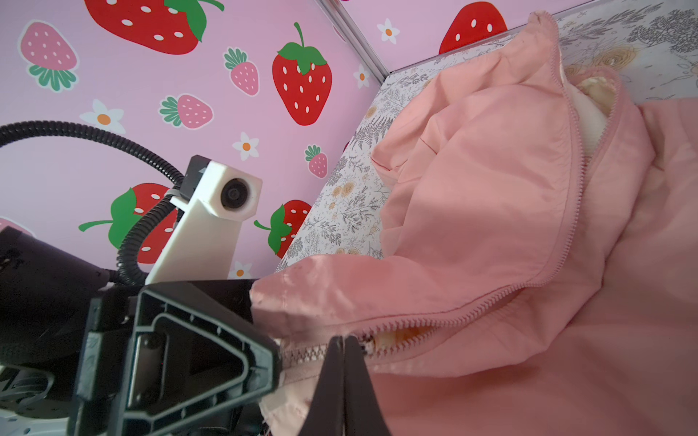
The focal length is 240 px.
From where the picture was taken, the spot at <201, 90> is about 538 mm away.
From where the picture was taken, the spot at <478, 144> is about 278 mm away.
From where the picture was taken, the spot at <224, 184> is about 154 mm away.
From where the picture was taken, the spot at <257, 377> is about 94 mm away.
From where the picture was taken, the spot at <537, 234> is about 213 mm away.
